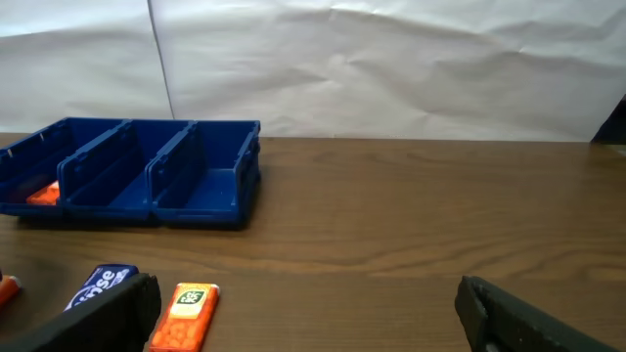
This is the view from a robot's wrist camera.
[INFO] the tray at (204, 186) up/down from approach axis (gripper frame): down by 15 centimetres
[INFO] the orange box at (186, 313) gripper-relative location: left by 11 centimetres, then down by 15 centimetres, then forward by 10 centimetres
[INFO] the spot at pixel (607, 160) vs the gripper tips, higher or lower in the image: higher
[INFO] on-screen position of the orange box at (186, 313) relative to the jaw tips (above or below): below
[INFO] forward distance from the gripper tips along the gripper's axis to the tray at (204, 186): 33 centimetres
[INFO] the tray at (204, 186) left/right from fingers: left by 16 centimetres
